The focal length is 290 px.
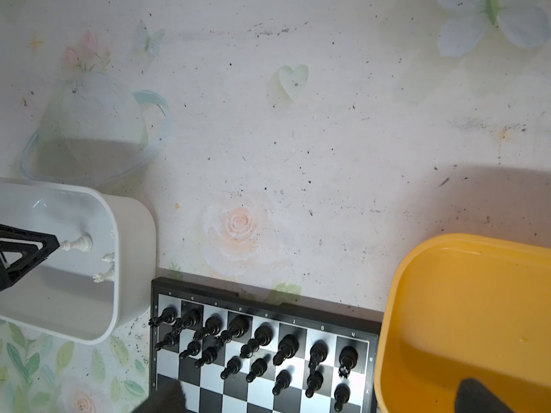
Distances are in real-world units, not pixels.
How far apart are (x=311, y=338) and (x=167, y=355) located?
19.0cm

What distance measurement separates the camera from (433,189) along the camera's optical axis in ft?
0.832

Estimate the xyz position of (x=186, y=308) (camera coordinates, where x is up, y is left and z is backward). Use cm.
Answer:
(-11.5, 10.2, -35.5)

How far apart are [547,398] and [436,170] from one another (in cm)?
21.5

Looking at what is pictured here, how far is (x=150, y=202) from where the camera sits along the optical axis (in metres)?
0.395

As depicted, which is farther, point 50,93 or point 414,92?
point 50,93

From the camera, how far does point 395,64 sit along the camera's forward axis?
0.270 meters

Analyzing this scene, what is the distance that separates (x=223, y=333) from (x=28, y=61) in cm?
45.8

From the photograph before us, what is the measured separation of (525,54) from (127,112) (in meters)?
0.434

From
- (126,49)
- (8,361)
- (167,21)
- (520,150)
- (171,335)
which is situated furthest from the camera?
(8,361)

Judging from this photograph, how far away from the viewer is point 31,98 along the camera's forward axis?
1.580ft

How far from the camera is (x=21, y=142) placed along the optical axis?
1.617ft

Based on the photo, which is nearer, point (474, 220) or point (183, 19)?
point (474, 220)

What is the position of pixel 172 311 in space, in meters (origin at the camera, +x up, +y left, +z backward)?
(-0.120, 0.119, -0.361)

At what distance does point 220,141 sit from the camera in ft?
1.154

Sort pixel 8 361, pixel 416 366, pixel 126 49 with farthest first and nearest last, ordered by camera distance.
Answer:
pixel 8 361, pixel 126 49, pixel 416 366

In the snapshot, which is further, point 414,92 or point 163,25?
point 163,25

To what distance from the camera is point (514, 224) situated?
0.224m

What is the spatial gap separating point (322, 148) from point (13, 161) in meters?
0.474

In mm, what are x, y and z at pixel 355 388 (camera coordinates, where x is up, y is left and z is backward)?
(-173, -82, -268)

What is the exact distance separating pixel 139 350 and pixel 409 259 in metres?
0.377

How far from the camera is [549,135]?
0.706 ft

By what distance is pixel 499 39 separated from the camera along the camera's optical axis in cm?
23.3
